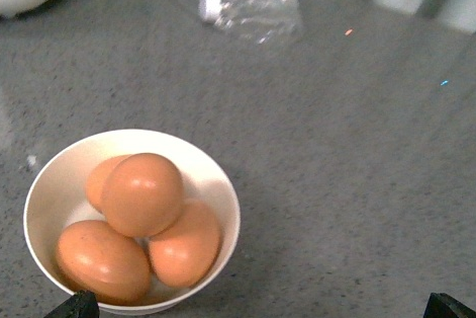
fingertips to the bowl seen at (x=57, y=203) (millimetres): 176
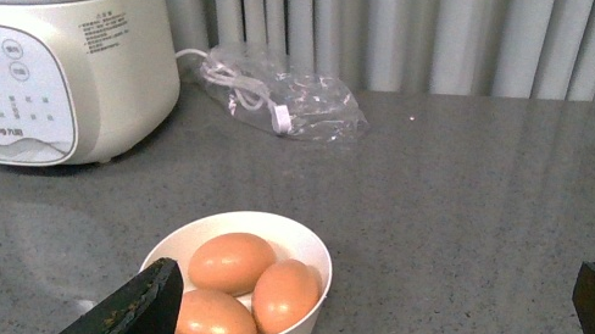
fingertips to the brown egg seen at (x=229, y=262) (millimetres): 231
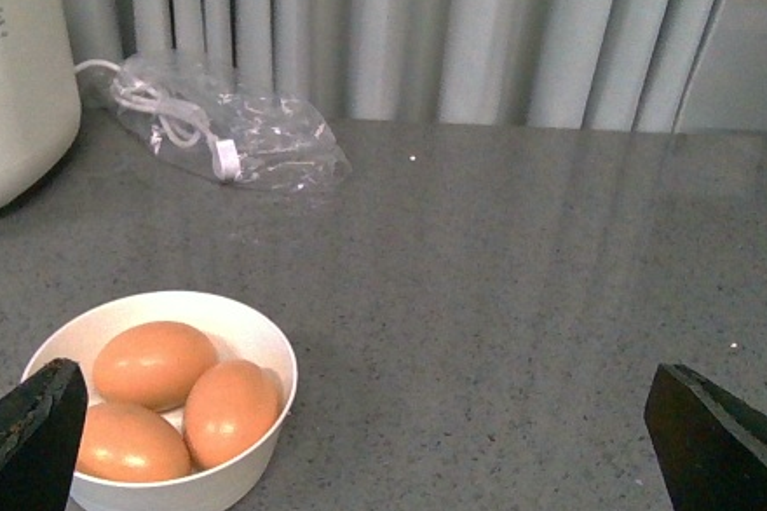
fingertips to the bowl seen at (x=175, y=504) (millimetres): 193
